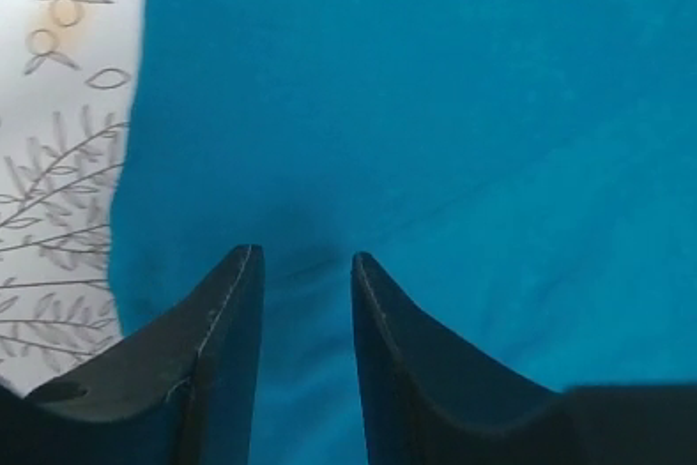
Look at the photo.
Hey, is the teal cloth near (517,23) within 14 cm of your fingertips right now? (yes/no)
yes

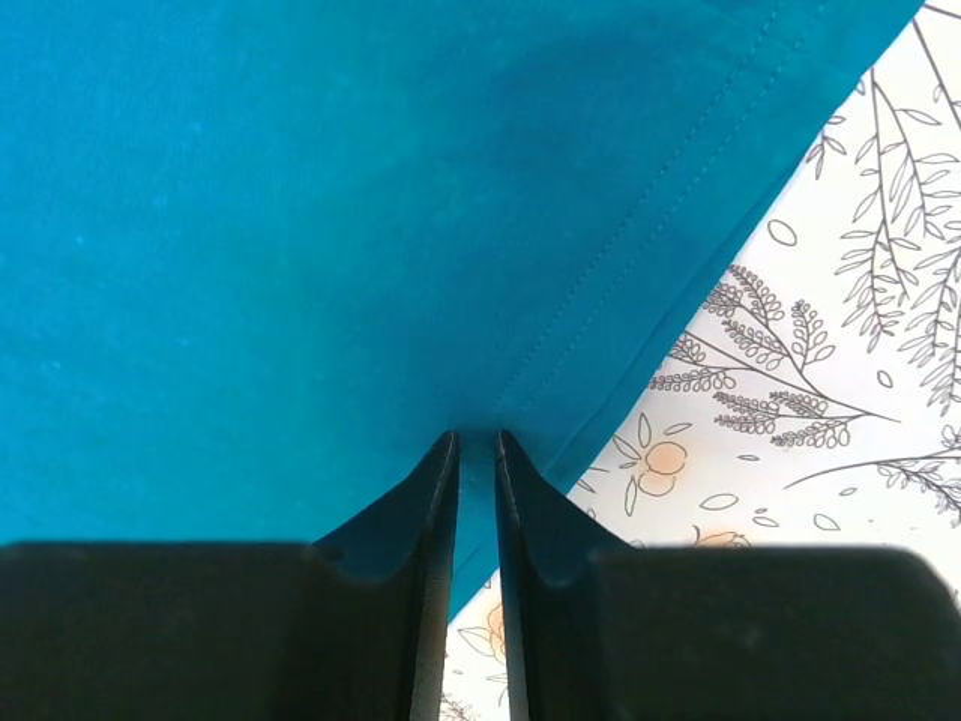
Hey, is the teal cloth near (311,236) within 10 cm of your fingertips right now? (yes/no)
yes

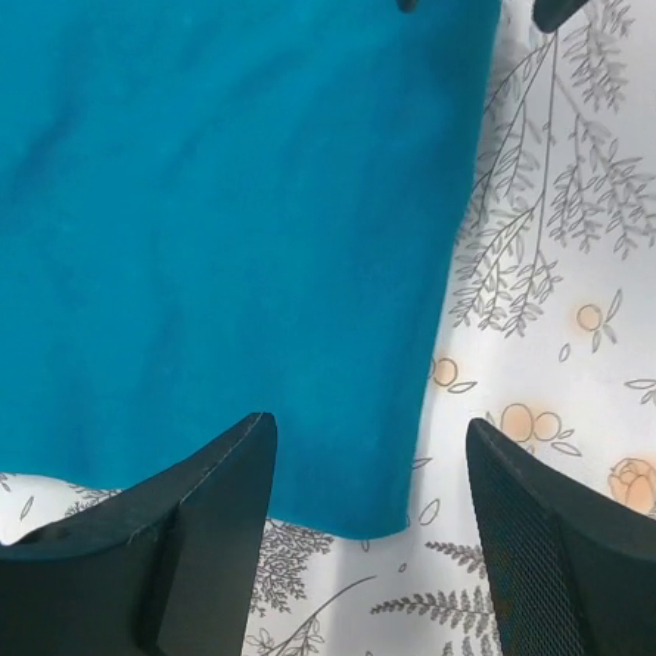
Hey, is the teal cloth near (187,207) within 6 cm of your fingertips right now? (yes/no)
no

